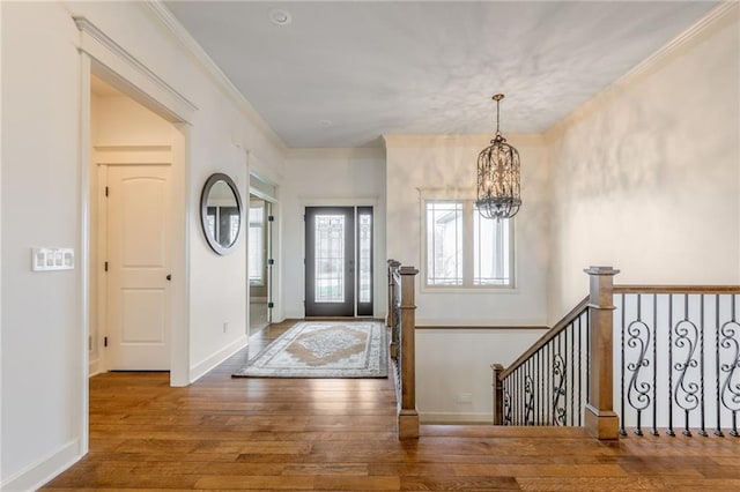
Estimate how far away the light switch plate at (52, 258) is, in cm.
185.9
